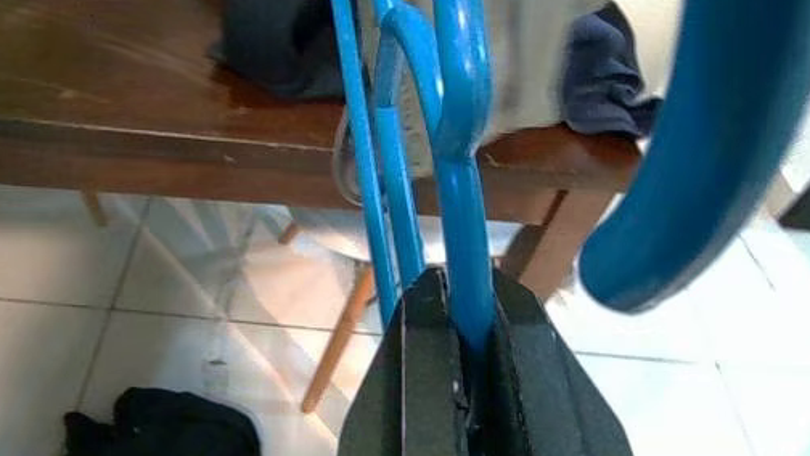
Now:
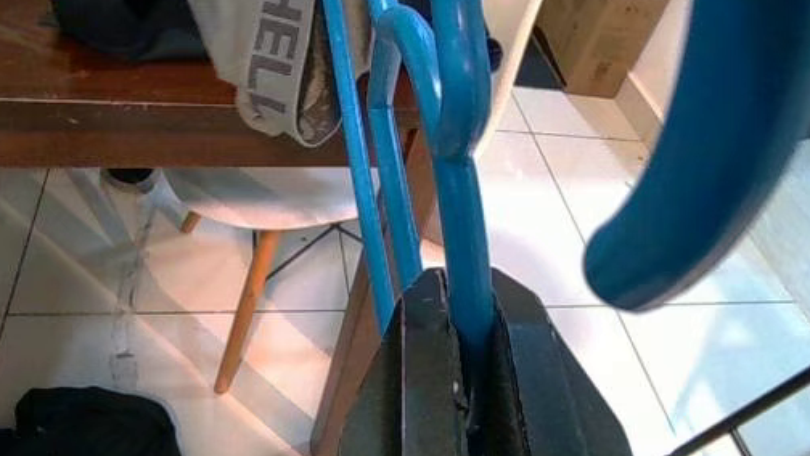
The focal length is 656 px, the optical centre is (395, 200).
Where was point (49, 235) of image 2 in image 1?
[156, 233]
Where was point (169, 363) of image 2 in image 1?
[259, 375]
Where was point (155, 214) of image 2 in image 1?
[256, 222]
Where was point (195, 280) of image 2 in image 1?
[290, 293]
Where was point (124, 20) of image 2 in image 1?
[288, 58]
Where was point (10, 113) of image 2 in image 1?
[170, 146]
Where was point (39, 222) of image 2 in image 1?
[148, 220]
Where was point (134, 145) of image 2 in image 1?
[282, 185]
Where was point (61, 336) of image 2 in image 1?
[161, 336]
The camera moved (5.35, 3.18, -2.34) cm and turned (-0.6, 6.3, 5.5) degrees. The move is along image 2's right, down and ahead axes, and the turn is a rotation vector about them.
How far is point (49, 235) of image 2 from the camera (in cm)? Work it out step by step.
Same point in image 1: (156, 233)
Lens distortion: small
With the camera's turn undone = (156, 233) rotated by (0.6, -6.3, -5.5) degrees = (75, 255)
Disparity in x = 75 - 49 = 26 px
Pixels from centre = 75 - 395 = -320 px
Depth = (focal length · move right - pixels from centre · move ahead) / disparity = (656 · 5.35 - (-320) · (-2.34)) / 26 = (3509.6 - 748.8) / 26 = 2760.8 / 26 = 106.2 cm
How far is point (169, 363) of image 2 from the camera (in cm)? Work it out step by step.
Same point in image 1: (259, 375)
Lens distortion: small
With the camera's turn undone = (259, 375) rotated by (0.6, -6.3, -5.5) degrees = (200, 389)
Disparity in x = 200 - 169 = 31 px
Pixels from centre = 200 - 395 = -195 px
Depth = (focal length · move right - pixels from centre · move ahead) / disparity = (656 · 5.35 - (-195) · (-2.34)) / 31 = (3509.6 - 456.3) / 31 = 3053.3 / 31 = 98.5 cm
